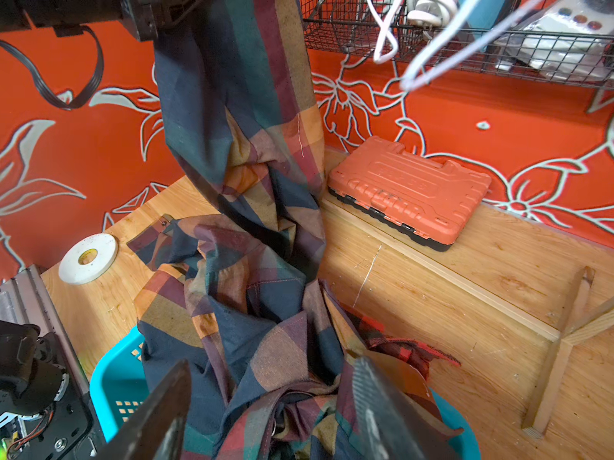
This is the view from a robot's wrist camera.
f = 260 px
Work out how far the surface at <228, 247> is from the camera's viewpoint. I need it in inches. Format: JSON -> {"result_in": 10.4}
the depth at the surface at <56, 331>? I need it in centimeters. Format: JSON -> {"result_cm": 42.5}
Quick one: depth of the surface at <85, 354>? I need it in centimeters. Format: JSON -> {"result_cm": 40.0}
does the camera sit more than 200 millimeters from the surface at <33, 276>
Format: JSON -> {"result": true}
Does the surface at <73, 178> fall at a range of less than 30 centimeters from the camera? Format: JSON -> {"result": false}
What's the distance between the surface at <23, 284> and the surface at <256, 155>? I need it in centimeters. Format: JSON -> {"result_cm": 60.7}
